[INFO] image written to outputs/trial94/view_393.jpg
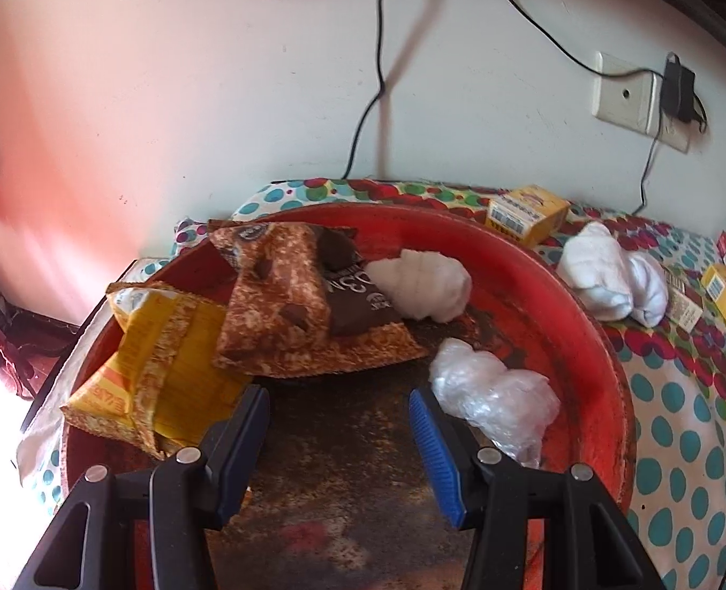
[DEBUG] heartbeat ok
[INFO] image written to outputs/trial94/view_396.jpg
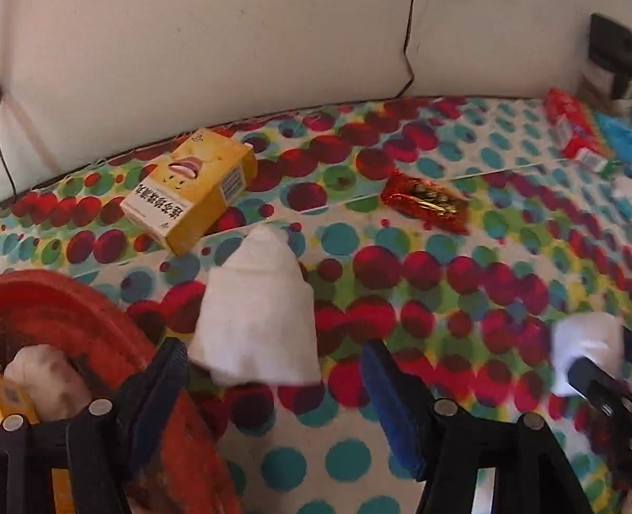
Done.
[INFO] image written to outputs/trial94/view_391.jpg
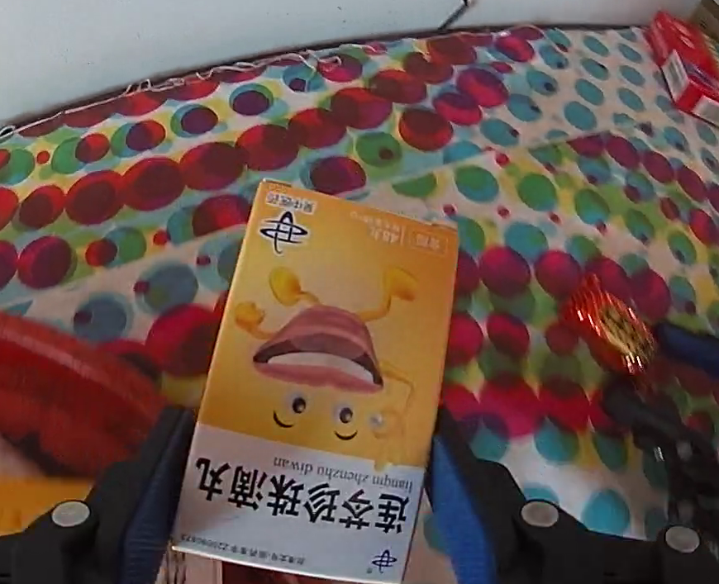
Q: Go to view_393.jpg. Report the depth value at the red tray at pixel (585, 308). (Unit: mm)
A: 173 mm
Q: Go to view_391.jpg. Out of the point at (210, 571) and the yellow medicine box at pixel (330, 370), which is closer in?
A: the yellow medicine box at pixel (330, 370)
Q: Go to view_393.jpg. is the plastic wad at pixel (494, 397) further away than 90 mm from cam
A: yes
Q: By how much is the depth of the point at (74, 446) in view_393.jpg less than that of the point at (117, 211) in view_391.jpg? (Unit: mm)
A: 111 mm
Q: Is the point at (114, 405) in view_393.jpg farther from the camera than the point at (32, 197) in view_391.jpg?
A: no
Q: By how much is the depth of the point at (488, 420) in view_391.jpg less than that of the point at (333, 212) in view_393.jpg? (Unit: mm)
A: 66 mm
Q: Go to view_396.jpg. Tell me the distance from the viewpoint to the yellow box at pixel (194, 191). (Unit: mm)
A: 189 mm
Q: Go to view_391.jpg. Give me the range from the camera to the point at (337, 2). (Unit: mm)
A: 273 mm
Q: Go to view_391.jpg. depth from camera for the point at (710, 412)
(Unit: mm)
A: 219 mm
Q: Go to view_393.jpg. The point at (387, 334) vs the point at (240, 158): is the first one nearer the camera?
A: yes
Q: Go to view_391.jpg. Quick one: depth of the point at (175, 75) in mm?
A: 273 mm
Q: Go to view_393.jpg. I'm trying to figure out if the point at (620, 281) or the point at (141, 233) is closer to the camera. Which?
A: the point at (620, 281)
